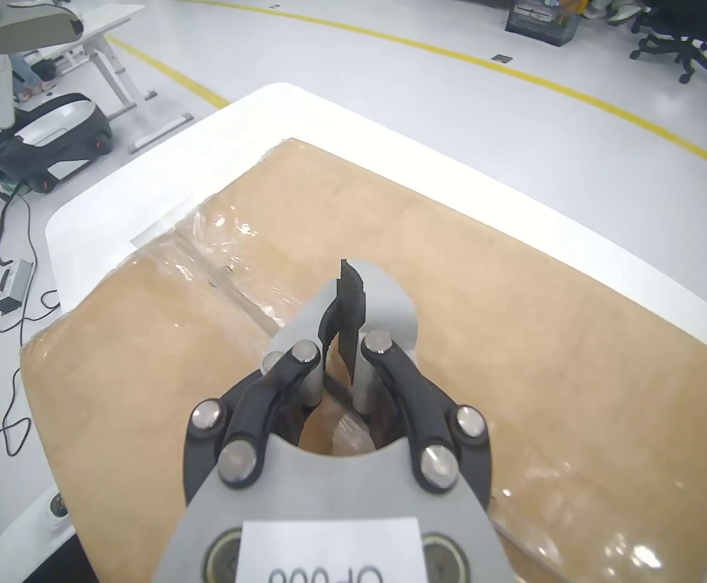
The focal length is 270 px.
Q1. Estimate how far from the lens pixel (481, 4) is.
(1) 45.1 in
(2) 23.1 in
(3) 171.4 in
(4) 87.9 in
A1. 4

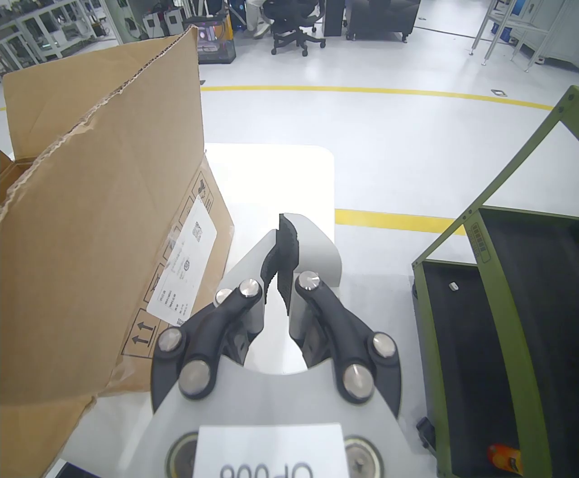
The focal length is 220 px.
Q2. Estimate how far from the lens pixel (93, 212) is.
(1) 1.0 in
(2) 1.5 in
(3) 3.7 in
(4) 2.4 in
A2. 3

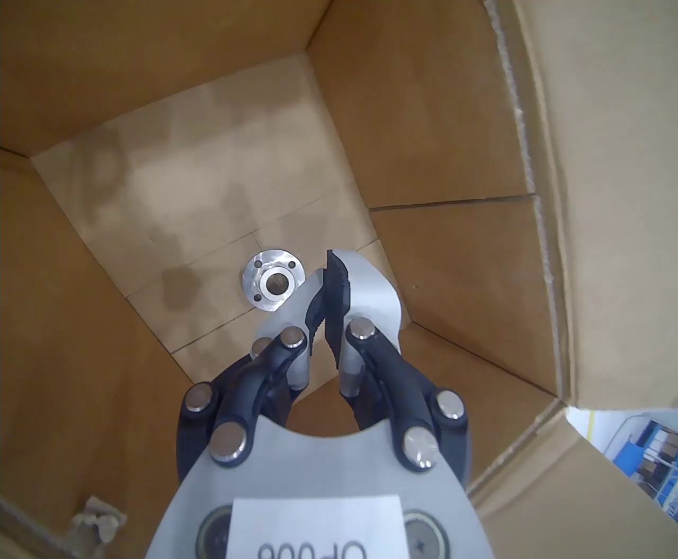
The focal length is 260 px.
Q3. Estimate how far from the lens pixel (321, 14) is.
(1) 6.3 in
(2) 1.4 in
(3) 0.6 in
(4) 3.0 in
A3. 1

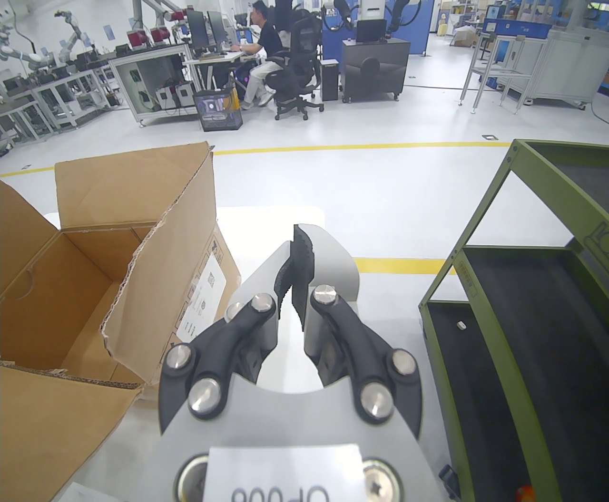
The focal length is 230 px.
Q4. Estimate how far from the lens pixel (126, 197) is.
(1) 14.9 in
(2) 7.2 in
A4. 1

